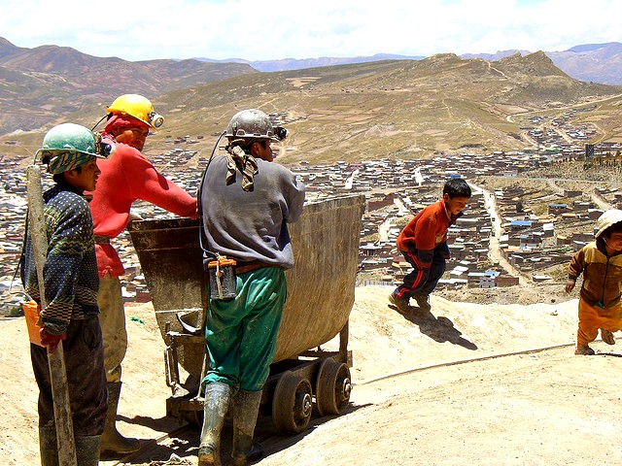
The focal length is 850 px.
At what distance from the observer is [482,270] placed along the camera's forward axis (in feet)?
119

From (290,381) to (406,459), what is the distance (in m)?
1.33

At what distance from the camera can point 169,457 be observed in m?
4.75

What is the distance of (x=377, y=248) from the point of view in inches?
1624

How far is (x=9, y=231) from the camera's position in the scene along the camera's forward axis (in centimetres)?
5575

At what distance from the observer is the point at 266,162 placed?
4.34 metres

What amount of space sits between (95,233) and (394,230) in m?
42.6

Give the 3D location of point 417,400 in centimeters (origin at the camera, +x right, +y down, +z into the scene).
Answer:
(62, 98, 500)

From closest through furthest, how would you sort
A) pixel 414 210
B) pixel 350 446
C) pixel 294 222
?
pixel 350 446, pixel 294 222, pixel 414 210

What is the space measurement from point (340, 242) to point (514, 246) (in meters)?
36.9

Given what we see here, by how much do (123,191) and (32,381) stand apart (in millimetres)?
1853

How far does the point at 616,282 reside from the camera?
6.54 meters

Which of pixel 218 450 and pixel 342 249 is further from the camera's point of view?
pixel 342 249

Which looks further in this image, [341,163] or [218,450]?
[341,163]

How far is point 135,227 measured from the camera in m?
4.67

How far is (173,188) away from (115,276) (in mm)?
544

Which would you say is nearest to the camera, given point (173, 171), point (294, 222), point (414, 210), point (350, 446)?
point (350, 446)

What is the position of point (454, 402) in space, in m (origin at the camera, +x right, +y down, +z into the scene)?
(0.78, 0.92, 4.63)

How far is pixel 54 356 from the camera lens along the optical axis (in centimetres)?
341

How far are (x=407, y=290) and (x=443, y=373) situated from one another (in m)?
1.43

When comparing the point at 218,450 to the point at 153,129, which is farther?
the point at 153,129

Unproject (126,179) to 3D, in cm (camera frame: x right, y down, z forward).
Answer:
(-95, -28, 441)

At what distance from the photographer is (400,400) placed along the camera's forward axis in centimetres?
526
